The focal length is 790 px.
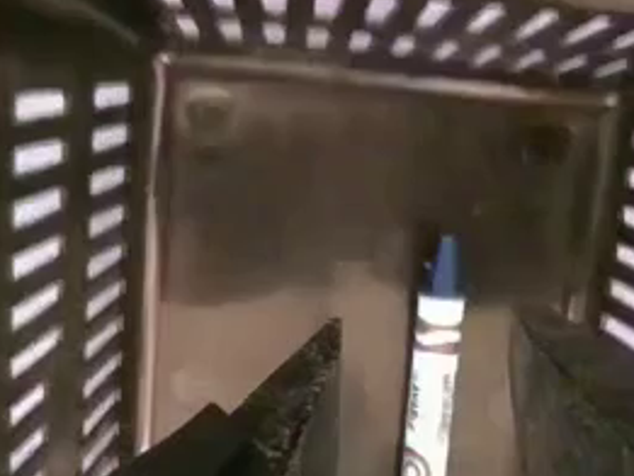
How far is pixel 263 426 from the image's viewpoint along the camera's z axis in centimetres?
7.0

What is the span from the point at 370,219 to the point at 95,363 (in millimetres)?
56

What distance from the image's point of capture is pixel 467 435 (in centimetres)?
16.3

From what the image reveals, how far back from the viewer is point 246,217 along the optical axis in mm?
149

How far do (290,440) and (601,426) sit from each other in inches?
1.16

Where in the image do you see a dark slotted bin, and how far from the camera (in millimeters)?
(404,193), 148 millimeters

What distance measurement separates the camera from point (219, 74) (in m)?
0.14

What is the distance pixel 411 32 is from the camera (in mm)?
114

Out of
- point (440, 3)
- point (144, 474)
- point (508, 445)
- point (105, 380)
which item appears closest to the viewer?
point (144, 474)

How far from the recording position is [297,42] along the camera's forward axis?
0.13m

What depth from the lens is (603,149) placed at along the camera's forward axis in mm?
146

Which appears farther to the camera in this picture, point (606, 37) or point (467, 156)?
point (467, 156)

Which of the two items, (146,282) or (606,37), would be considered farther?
(146,282)

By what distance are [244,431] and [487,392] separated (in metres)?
0.10

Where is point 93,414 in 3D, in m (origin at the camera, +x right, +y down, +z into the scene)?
(-0.038, 0.030, 0.138)

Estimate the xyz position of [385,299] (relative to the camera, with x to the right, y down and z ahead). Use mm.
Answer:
(13, 12, 154)

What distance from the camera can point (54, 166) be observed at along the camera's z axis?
111 mm

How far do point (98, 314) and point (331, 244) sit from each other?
0.147 ft
